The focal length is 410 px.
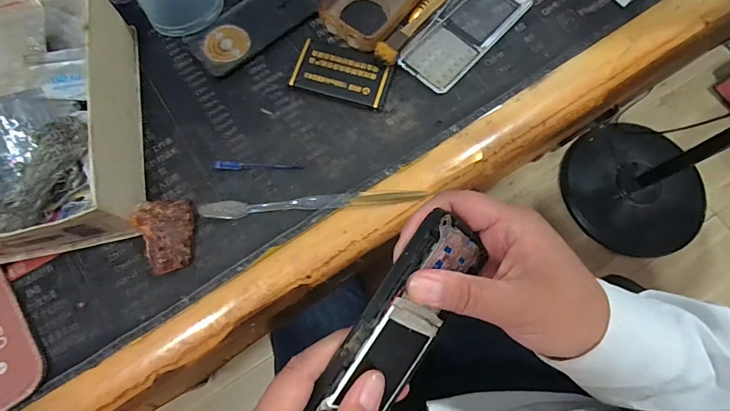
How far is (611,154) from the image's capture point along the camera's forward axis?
3.685ft

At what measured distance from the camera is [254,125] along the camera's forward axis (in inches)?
12.69

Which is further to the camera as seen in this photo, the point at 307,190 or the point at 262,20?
the point at 262,20

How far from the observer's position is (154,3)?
32.0 centimetres

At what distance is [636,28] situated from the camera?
0.356m

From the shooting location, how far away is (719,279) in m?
1.054

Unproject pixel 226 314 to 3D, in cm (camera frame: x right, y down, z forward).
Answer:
(-9.8, 7.7, 28.7)

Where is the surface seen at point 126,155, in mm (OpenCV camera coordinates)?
(-172, -36, 293)

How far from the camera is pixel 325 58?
33.2cm

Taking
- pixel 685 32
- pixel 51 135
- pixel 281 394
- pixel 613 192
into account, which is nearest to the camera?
pixel 281 394

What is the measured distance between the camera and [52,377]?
269 millimetres

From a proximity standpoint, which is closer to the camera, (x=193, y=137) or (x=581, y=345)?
(x=581, y=345)

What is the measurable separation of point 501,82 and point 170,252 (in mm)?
288

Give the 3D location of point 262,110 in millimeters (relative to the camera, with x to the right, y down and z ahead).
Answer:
(-82, -77, 327)

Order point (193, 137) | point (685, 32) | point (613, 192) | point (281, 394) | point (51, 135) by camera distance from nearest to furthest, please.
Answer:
point (281, 394)
point (51, 135)
point (193, 137)
point (685, 32)
point (613, 192)

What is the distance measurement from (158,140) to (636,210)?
3.758ft

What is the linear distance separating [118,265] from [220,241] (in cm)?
7.7

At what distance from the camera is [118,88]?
0.989 ft

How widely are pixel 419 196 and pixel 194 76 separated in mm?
210

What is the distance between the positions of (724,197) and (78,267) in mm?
1437

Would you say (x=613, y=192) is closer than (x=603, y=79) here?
No

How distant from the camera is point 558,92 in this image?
1.112ft
